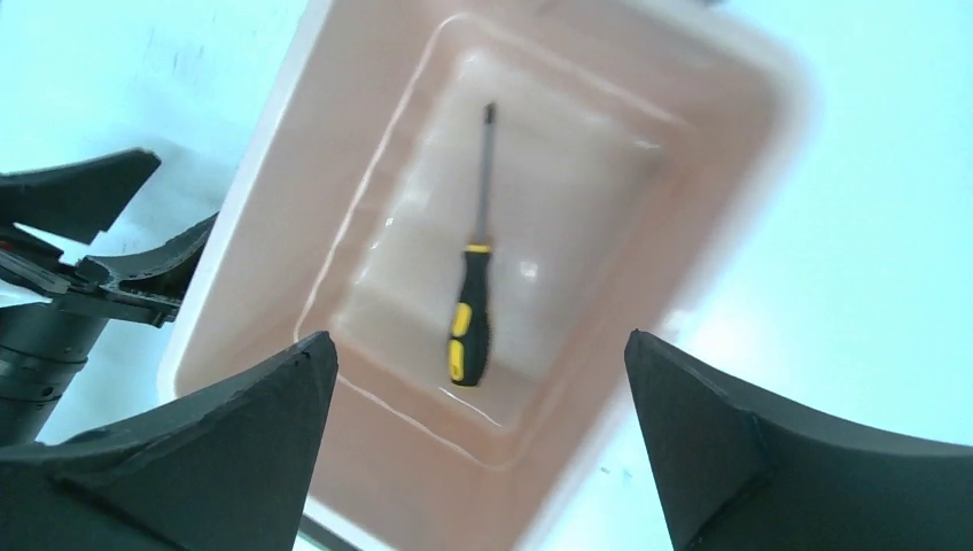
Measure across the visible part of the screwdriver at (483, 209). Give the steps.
Real span ≈ 20.5 cm
Edges: (464, 386), (495, 106)
Apparent span = √((495 - 464)² + (386 - 106)²) = 282 px
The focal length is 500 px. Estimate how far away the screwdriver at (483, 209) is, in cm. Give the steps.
Distance from the camera = focal length × real span / apparent span = 500 × 20.5 / 282 = 36.3 cm
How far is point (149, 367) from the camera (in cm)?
43.5
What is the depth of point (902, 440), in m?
0.07
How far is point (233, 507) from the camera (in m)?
0.09
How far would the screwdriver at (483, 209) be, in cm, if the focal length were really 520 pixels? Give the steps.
Distance from the camera = focal length × real span / apparent span = 520 × 20.5 / 282 = 37.8 cm
